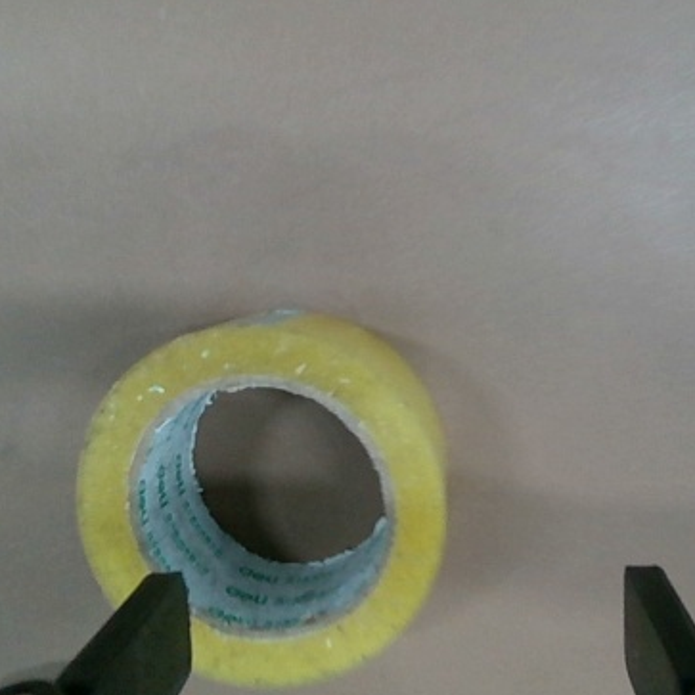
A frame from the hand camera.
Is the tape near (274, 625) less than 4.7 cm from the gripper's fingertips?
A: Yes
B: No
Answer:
B: No
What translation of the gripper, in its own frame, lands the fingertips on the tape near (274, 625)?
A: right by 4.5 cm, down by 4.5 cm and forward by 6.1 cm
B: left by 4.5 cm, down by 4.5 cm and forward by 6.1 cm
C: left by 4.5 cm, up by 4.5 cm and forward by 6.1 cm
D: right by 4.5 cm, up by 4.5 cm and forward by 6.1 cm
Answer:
B: left by 4.5 cm, down by 4.5 cm and forward by 6.1 cm
